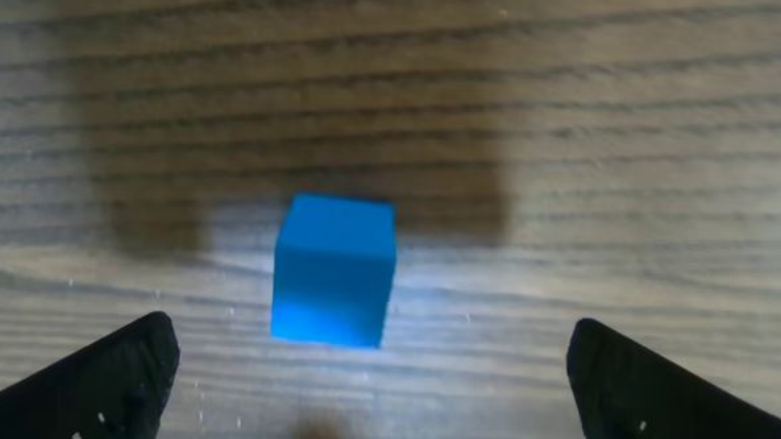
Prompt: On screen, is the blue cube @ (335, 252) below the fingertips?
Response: no

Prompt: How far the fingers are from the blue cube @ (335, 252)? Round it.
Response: 1 in

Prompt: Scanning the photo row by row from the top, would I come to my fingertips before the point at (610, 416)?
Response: yes

